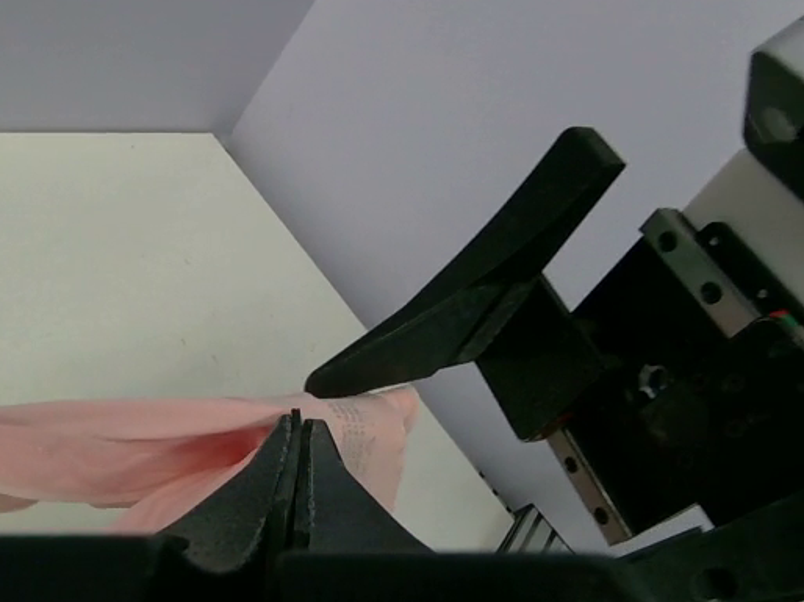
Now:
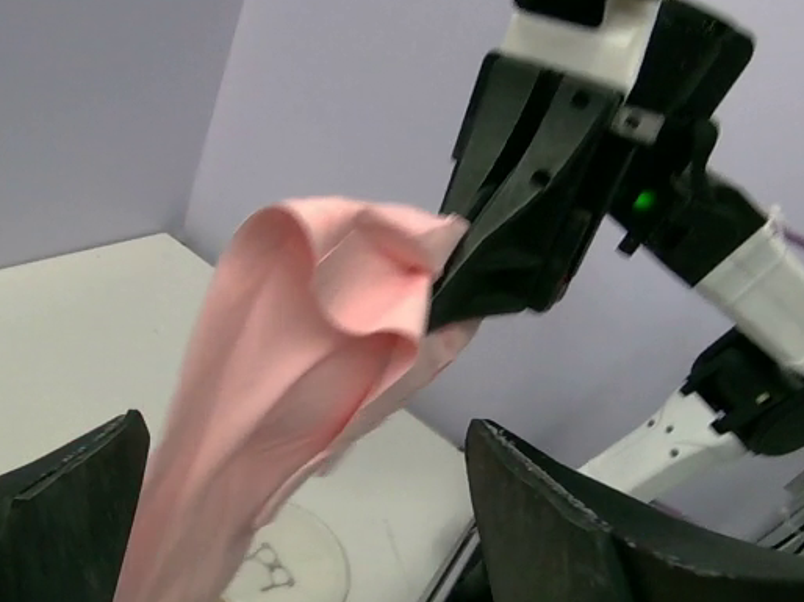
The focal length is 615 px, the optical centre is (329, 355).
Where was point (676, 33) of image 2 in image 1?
moved
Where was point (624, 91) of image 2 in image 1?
out of view
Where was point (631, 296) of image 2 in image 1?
hidden
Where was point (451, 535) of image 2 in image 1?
hidden
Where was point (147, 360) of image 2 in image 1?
[171, 298]
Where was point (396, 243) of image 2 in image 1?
moved
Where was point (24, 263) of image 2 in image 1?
[40, 132]
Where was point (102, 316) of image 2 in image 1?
[126, 227]
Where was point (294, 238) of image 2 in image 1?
moved
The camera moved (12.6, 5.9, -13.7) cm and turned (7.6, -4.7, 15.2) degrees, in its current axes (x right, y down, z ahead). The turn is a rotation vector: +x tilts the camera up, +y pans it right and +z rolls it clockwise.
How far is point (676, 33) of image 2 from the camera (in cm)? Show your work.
Same point in image 1: it moved, so can't triangulate
Depth by eye ≈ 28.4 cm
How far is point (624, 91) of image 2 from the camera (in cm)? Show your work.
Same point in image 1: out of view, so can't triangulate
Depth by eye ≈ 24.7 cm
